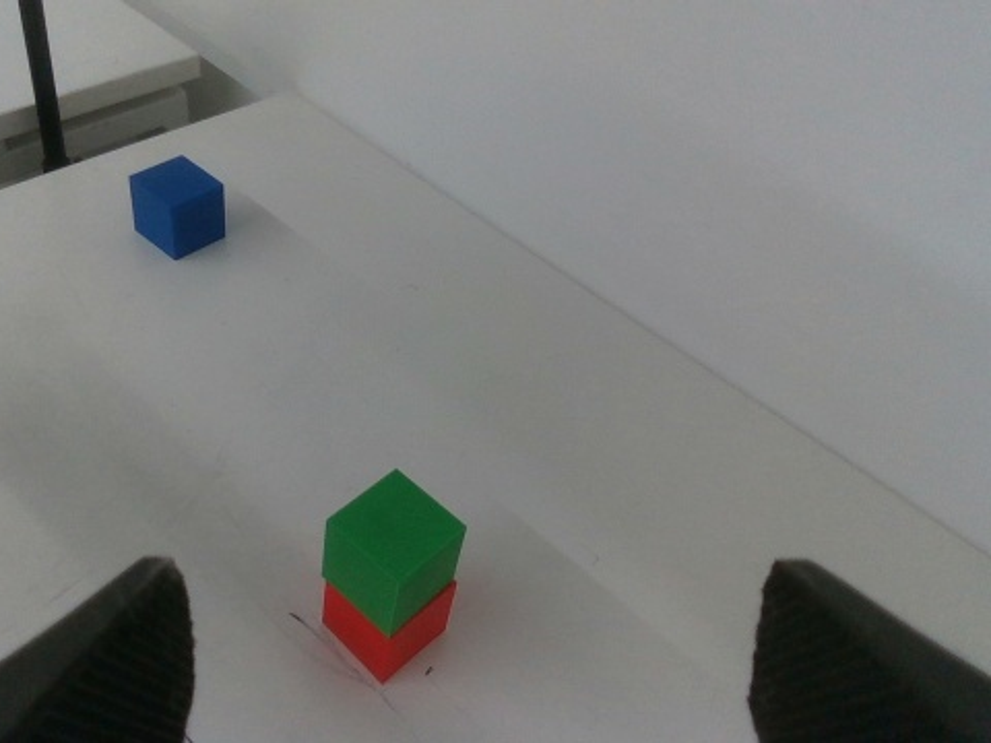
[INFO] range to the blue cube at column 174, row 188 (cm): 70.8
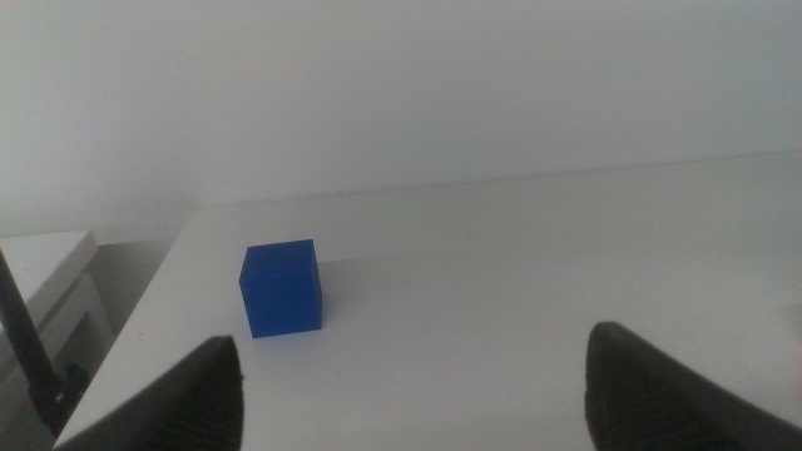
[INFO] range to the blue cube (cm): 39.8
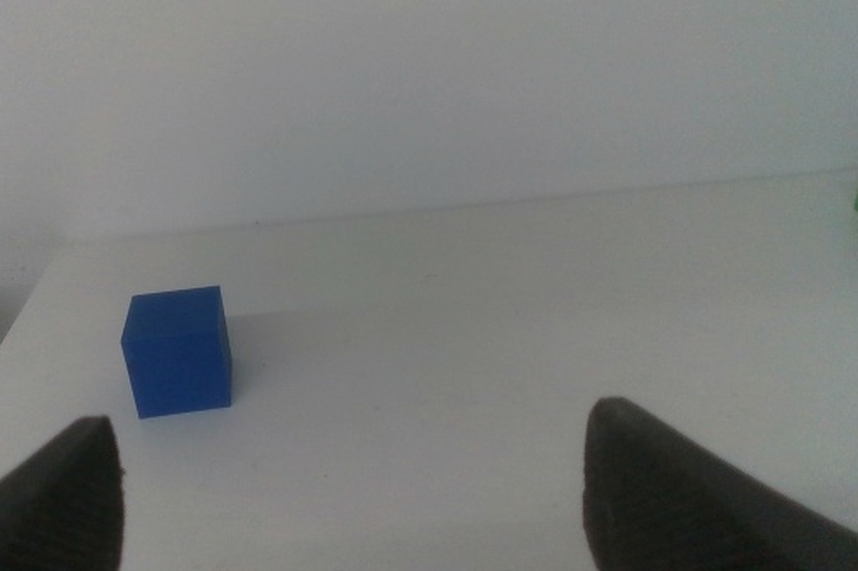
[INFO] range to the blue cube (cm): 40.1
